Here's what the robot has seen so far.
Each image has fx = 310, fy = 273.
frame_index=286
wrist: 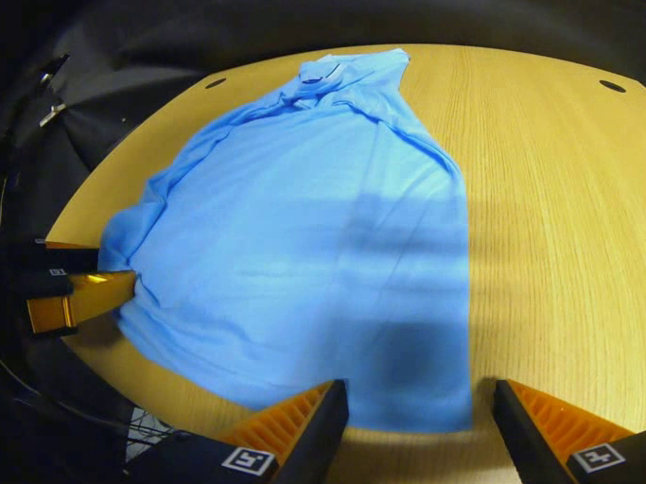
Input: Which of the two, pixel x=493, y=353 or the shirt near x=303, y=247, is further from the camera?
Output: The shirt near x=303, y=247
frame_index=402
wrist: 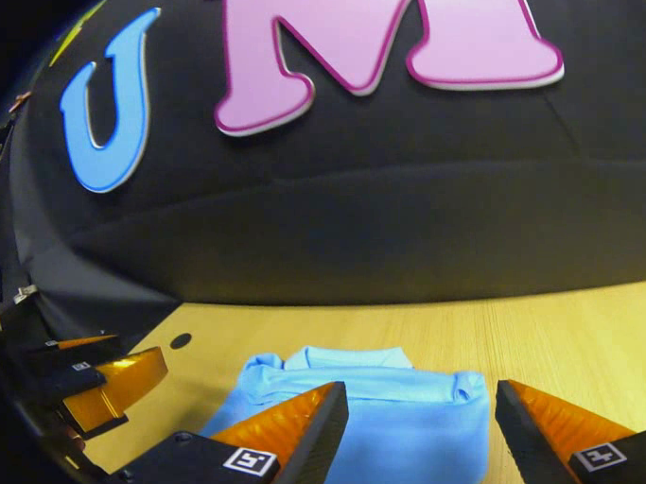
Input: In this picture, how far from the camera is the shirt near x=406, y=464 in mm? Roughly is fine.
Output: 200 millimeters
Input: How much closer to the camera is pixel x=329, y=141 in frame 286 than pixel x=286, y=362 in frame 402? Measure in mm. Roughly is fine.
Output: 106 millimeters
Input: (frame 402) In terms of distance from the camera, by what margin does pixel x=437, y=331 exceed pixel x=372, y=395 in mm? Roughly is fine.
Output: 77 millimeters
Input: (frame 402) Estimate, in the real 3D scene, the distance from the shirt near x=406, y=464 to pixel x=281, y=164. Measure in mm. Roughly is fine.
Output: 378 millimeters
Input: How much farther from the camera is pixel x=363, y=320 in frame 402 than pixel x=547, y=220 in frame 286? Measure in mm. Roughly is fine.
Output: 282 millimeters
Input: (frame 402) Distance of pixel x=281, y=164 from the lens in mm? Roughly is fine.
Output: 345 millimeters
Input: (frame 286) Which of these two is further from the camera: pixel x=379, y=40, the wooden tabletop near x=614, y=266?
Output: Pixel x=379, y=40
